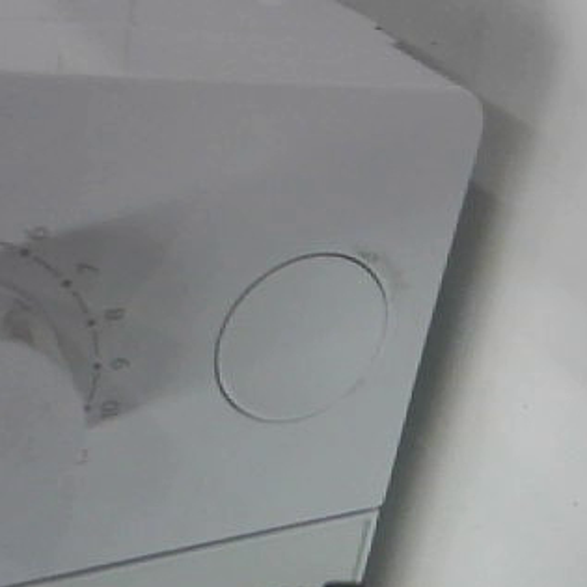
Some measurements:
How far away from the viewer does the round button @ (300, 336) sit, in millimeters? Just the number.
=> 169
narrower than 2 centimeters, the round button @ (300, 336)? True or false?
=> False.
